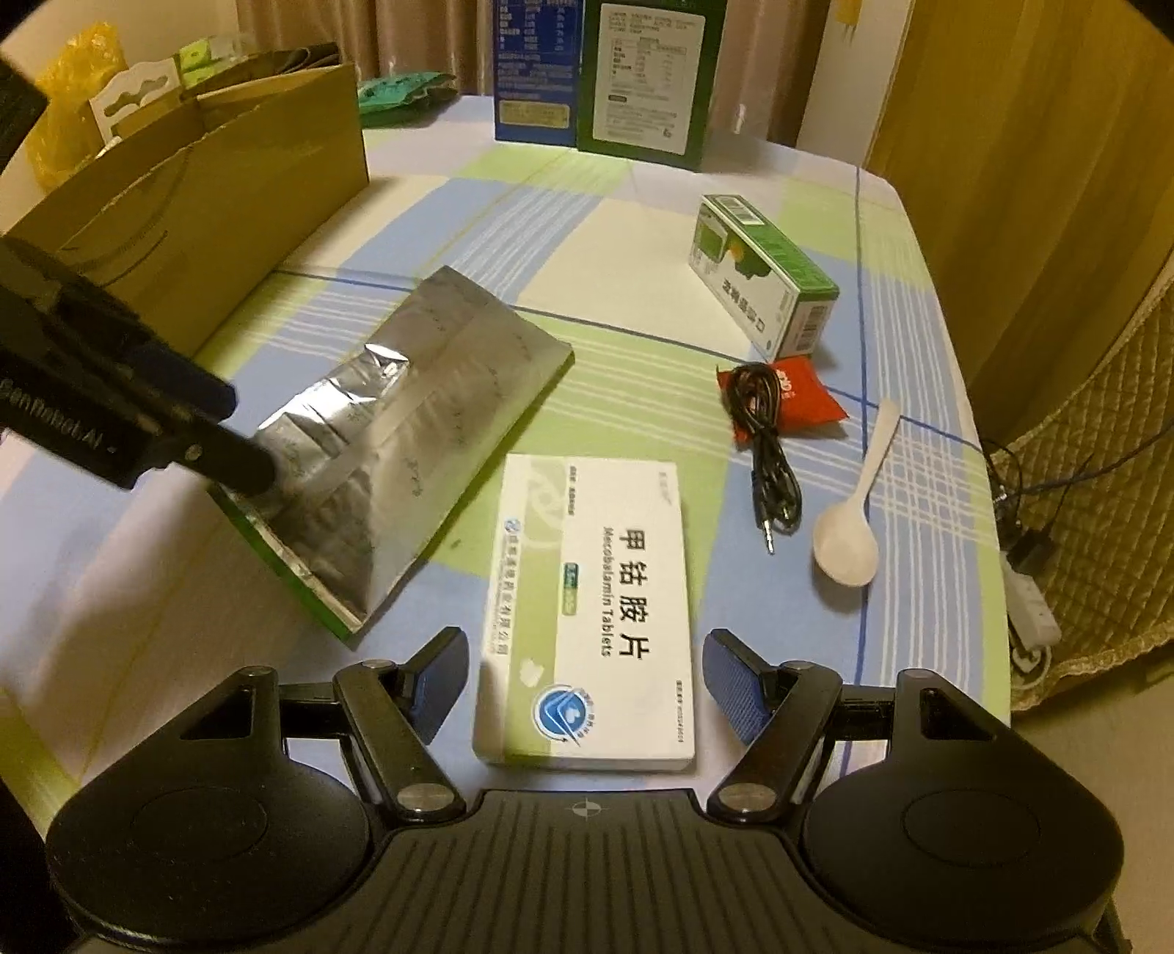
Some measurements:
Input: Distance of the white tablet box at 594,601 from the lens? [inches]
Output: 7.6 in
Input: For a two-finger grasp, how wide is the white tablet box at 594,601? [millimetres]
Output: 72 mm
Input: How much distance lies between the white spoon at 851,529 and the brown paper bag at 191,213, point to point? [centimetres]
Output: 41.9 cm
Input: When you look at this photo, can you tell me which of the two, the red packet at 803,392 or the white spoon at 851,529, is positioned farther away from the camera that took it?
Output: the red packet
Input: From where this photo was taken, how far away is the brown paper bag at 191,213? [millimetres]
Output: 242 mm
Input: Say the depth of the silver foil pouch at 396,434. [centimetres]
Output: 21.4 cm
